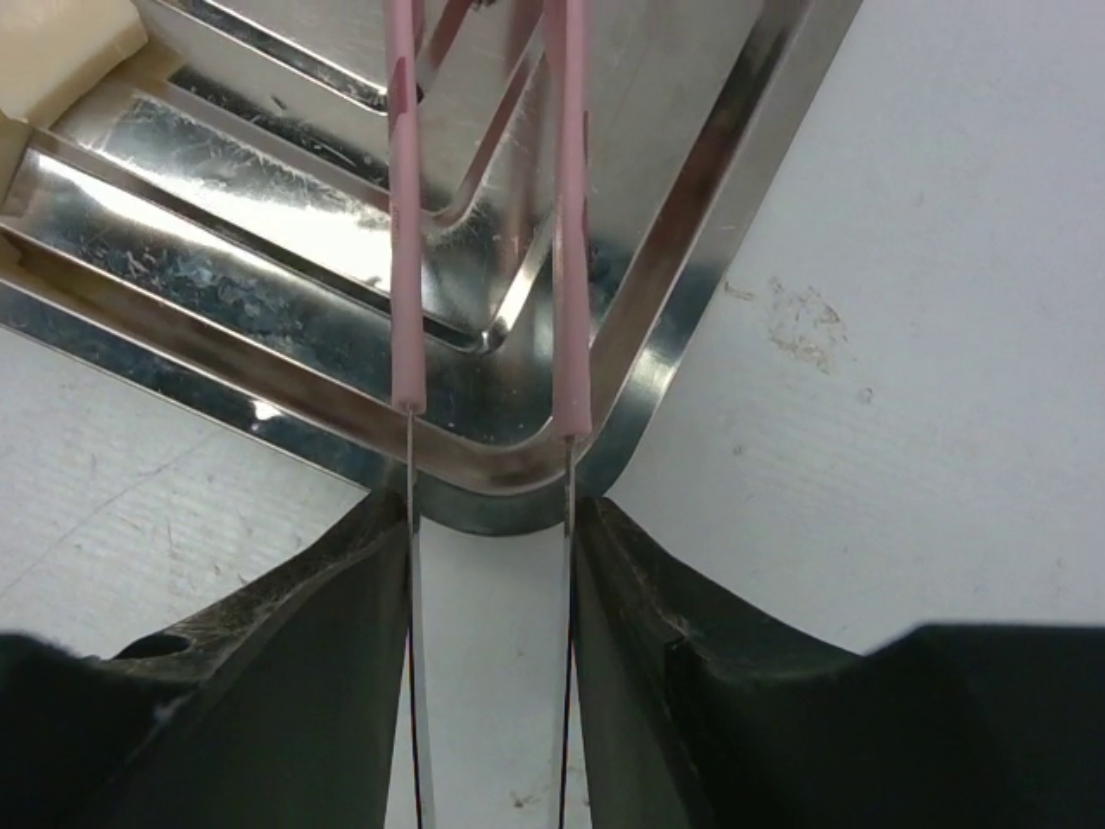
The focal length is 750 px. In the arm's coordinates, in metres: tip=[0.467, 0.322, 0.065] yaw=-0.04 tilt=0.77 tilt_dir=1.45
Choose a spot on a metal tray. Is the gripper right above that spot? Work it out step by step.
Metal tray: at (190, 220)
Going straight down, the gripper lands at: (476, 465)
Gap right in the image ≈ -0.071 m
Gap up in the image ≈ 0.061 m
Image right, in the arm's axes = (cos(yaw), sin(yaw)) = (cos(-0.04), sin(-0.04)) = (0.999, -0.040)
Image up, in the arm's axes = (-sin(yaw), cos(yaw)) = (0.040, 0.999)
Move = gap right × image right + gap up × image up = -0.071 × (0.999, -0.040) + 0.061 × (0.040, 0.999) = (-0.068, 0.064) m
New position = tip + move = (0.467, 0.322) + (-0.068, 0.064) = (0.399, 0.386) m
Length of the move = √((-0.068)² + 0.064²) = 0.093 m
Lined up (within 0.02 m)? 0.093 ≥ 0.02, so no
